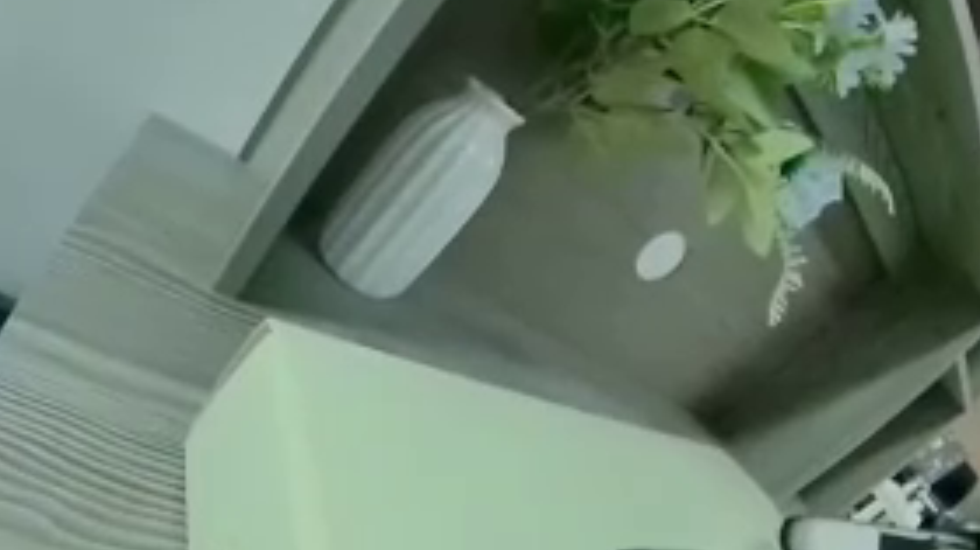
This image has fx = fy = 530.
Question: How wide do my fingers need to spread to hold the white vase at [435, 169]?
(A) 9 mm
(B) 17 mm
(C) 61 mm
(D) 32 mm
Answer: C

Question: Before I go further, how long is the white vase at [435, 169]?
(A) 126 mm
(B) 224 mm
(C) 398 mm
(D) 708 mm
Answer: A

